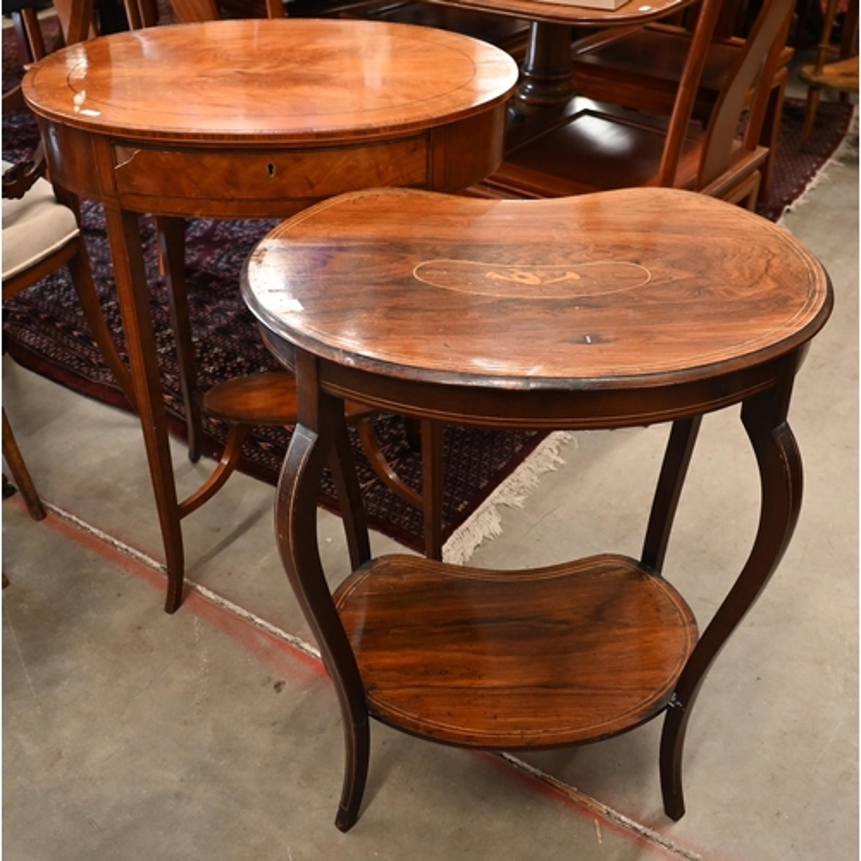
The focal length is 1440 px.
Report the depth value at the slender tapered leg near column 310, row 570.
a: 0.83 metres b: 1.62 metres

b

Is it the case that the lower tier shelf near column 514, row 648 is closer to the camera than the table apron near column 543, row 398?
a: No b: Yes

a

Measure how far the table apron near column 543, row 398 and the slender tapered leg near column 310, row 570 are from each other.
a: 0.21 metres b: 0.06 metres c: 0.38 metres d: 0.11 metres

c

